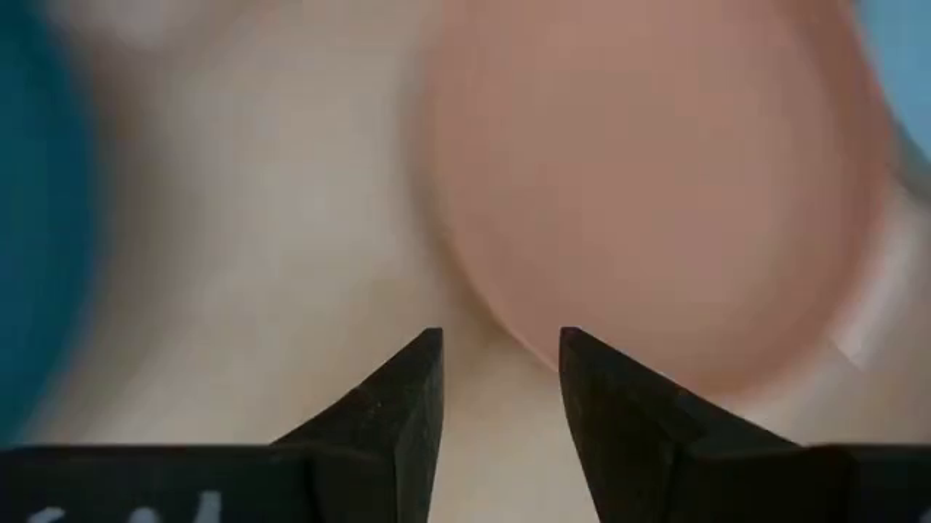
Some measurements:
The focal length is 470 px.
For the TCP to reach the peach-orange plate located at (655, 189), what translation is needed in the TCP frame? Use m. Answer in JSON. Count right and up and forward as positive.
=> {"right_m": 0.061, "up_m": 0.020, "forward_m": 0.080}
